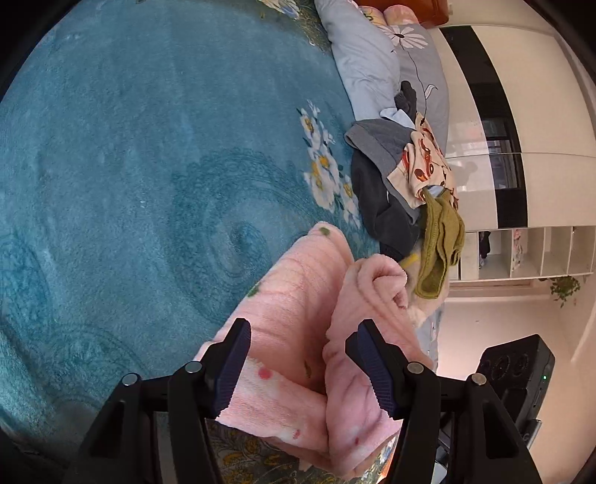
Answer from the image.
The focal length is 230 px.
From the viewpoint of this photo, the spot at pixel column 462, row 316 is 105.7 in away.
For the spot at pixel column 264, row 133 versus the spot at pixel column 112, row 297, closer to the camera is the spot at pixel column 112, row 297.
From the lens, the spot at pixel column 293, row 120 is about 11.1 in away.
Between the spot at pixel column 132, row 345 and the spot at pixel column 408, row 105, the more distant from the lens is the spot at pixel column 408, row 105.
